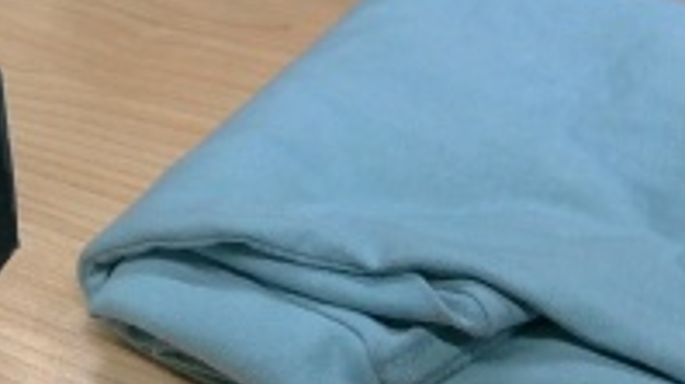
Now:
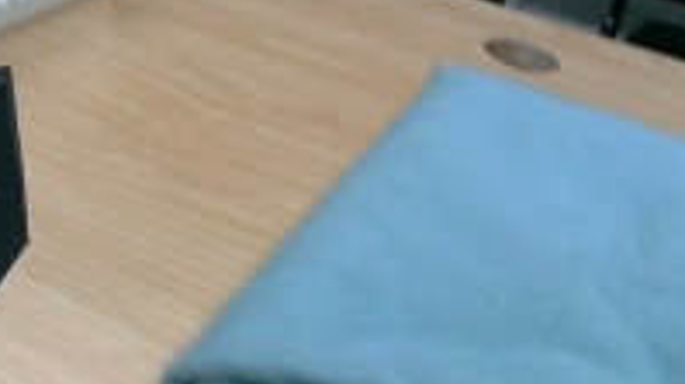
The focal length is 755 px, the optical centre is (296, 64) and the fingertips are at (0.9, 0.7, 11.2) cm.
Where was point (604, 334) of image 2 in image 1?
[576, 177]
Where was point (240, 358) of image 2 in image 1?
[159, 223]
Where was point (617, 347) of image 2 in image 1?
[591, 188]
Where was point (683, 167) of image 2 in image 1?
[656, 18]
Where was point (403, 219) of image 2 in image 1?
[351, 90]
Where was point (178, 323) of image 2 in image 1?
[106, 219]
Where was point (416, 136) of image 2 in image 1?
[370, 19]
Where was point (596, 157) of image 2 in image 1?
[562, 17]
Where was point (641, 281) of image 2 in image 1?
[615, 124]
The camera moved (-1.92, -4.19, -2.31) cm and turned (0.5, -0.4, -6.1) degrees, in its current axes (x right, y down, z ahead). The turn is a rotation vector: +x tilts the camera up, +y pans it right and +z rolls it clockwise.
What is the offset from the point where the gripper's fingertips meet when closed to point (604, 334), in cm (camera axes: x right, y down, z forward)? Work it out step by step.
Match in image 1: (576, 177)
Lens distortion: small
With the camera's turn undone = (576, 177) rotated by (-0.5, 0.4, 6.1) degrees = (568, 214)
Disparity in y = 214 - 334 = -120 px
Pixels from centre = 214 - 64 = 150 px
Depth = (focal length * move down - pixels from centre * move ahead) / disparity = (755 * (-4.19) - 150 * (-2.31)) / (-120) = (-3163.45 - (-346.5)) / (-120) = -2816.95 / (-120) = 23.5 cm
Right of the camera = (x - centre x) * depth / focal length = (604 - 296) * 23.5 / 755 = 9.6 cm
Down from the camera = (y - centre y) * depth / focal length = (334 - 64) * 23.5 / 755 = 8.4 cm
From the fingertips = (right, down, depth) - fingertips = (9.6, 8.4, 23.5) - (0.9, 0.7, 11.2) = (8.7, 7.7, 12.3) cm
Would the fingertips close on that exact spot? no
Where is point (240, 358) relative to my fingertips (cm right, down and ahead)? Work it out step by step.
Match in image 1: (159, 223)
Lens distortion: small
With the camera's turn undone = (159, 223) rotated by (-0.5, 0.4, 6.1) degrees = (148, 214)
Disparity in y = 214 - 358 = -144 px
Pixels from centre = 214 - 64 = 150 px
Depth = (focal length * move down - pixels from centre * move ahead) / disparity = (755 * (-4.19) - 150 * (-2.31)) / (-144) = (-3163.45 - (-346.5)) / (-144) = -2816.95 / (-144) = 19.6 cm
Right of the camera = (x - centre x) * depth / focal length = (240 - 296) * 19.6 / 755 = -1.5 cm
Down from the camera = (y - centre y) * depth / focal length = (358 - 64) * 19.6 / 755 = 7.6 cm
From the fingertips = (right, down, depth) - fingertips = (-1.5, 7.6, 19.6) - (0.9, 0.7, 11.2) = (-2.4, 6.9, 8.4) cm
Would the fingertips close on that exact spot? no
